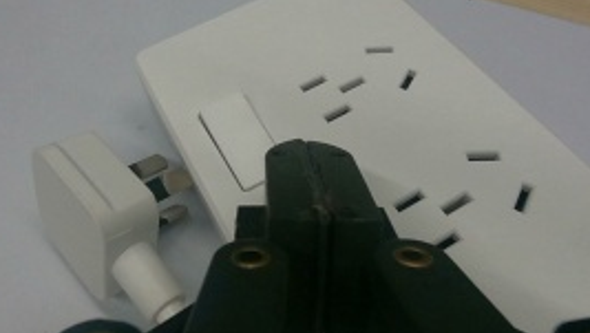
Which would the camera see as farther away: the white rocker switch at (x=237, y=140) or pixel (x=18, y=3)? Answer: Pixel (x=18, y=3) is further.
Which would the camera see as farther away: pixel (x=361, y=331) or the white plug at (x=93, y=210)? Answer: The white plug at (x=93, y=210) is further.
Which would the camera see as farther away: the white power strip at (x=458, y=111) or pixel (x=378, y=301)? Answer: The white power strip at (x=458, y=111) is further.
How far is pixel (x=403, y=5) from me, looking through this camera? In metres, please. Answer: Roughly 0.153 m from the viewpoint.
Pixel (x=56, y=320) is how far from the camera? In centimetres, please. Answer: 13.0 cm or so.
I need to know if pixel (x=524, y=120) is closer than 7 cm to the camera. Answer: No.
